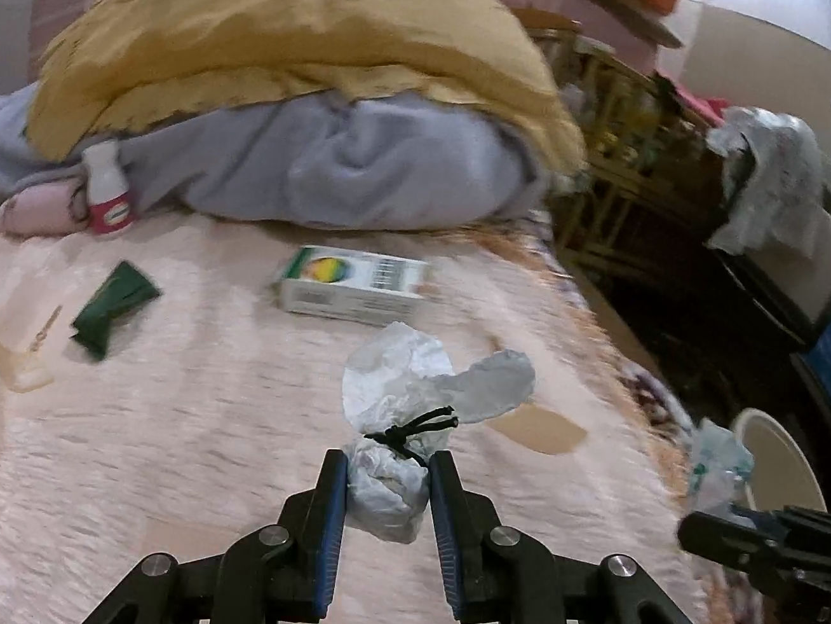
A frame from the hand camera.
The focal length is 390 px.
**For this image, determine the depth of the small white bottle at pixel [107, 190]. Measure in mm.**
306

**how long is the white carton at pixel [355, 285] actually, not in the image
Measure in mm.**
105

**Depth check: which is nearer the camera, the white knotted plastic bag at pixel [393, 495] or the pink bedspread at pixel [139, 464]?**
white knotted plastic bag

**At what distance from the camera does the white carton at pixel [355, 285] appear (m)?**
0.279

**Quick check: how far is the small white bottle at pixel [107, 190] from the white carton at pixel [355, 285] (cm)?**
30.5

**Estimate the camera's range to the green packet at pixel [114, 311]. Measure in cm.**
24.1

